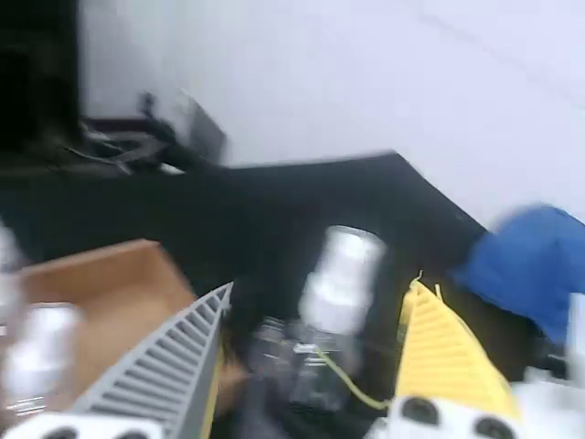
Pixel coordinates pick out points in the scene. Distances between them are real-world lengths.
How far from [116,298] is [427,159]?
1.933 ft

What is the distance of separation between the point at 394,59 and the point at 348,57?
114mm

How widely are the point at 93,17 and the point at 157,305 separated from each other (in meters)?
1.65

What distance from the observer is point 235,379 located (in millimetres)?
352

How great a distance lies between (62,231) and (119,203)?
0.07m

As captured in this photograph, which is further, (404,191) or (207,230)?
(404,191)

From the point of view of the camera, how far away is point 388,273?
0.52 metres

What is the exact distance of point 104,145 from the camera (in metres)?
1.70

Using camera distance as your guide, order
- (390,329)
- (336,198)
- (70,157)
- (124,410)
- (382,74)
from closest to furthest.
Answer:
(124,410), (390,329), (336,198), (382,74), (70,157)

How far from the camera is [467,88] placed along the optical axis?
26.56 inches

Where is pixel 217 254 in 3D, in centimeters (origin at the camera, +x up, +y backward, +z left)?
(-4.5, -47.0, 7.4)

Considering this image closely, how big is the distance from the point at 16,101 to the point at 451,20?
1573mm

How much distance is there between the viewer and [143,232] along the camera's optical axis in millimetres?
465

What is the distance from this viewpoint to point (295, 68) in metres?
0.98

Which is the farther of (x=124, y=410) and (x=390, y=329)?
(x=390, y=329)

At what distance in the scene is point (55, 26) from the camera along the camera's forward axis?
60.61 inches

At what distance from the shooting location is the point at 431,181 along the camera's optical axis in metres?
0.76

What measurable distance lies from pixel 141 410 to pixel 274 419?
11.67 inches

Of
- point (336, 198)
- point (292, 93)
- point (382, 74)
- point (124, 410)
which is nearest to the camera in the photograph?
point (124, 410)

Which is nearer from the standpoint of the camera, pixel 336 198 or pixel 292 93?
pixel 336 198

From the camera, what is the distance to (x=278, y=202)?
0.58m

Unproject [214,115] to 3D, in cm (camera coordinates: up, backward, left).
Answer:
(31.7, -133.1, 21.9)

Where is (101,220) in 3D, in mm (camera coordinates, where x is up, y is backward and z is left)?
(-6, -461, 201)
